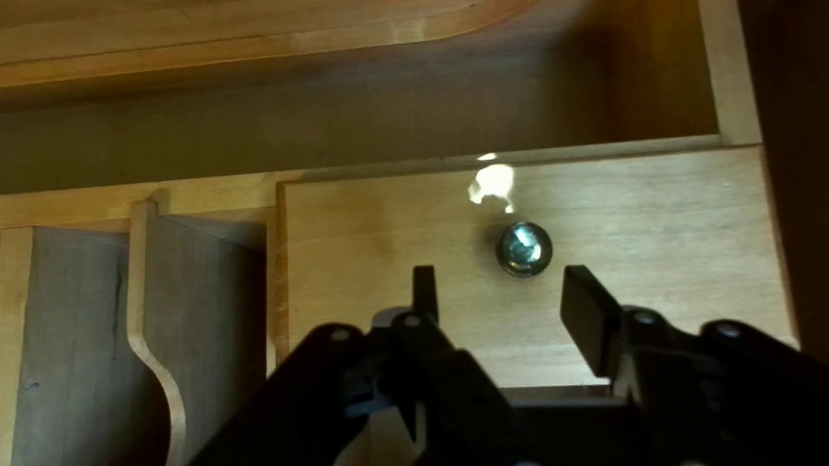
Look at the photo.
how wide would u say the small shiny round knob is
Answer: 2.2 cm
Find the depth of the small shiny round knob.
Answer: 18.4 cm
